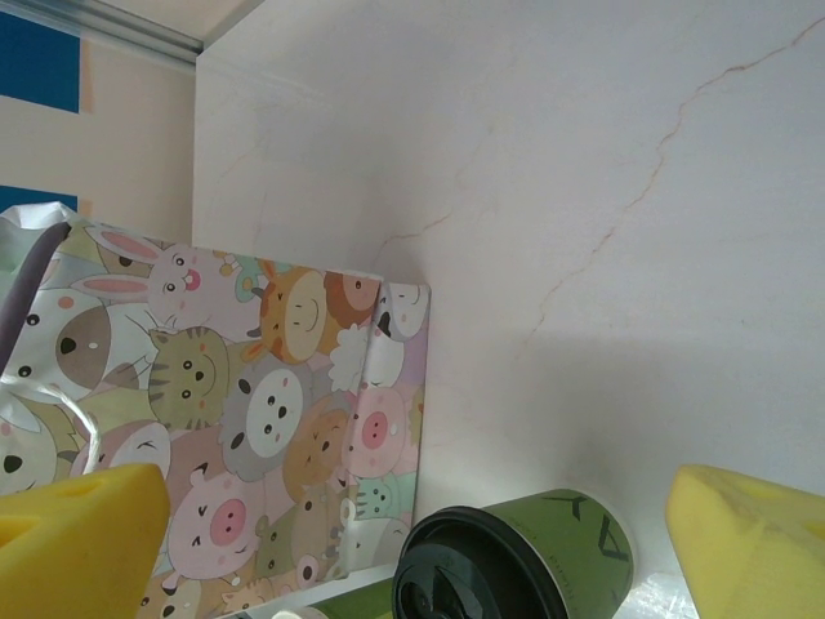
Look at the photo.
Input: Relative to the takeout coffee near [516, 568], does the gripper go toward or away from it when sliding slightly left in the camera's view?
Output: Away from
Input: After flipping this image so top swaps with bottom, is the gift bag near [258, 426] on the right or left?
Output: Left
